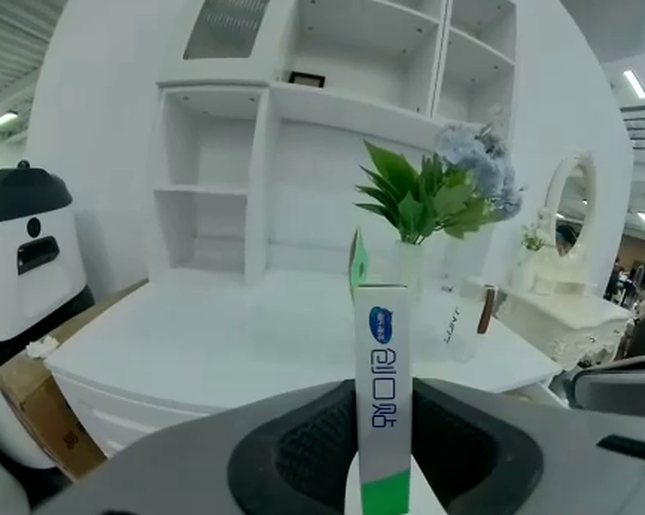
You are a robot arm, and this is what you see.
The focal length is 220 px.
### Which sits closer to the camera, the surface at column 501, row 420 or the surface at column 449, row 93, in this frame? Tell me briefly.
The surface at column 501, row 420, I think.

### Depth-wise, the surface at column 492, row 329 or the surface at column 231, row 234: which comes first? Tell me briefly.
The surface at column 492, row 329, I think.

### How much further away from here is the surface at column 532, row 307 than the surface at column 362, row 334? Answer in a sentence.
The gap is 59.8 centimetres.

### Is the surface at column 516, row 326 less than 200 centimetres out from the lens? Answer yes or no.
Yes

